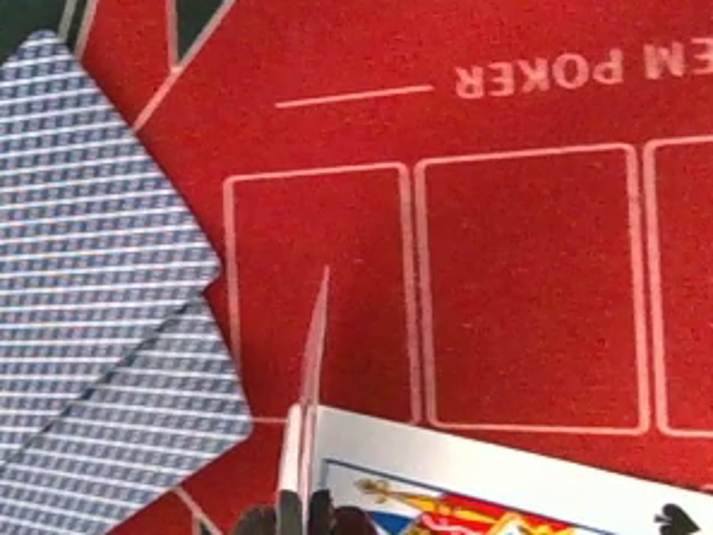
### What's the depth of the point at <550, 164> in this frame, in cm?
Measured from the camera, the point at <550, 164> is 15.4 cm away.

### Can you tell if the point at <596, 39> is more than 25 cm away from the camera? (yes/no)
No

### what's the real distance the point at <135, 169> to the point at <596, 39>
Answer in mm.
distance from the point at <135, 169> to the point at <596, 39> is roughly 88 mm

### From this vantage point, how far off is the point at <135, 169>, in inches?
Looking through the camera, the point at <135, 169> is about 7.1 in away.

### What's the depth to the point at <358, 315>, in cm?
The z-distance from the camera to the point at <358, 315> is 16.7 cm.

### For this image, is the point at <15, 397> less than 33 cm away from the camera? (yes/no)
Yes

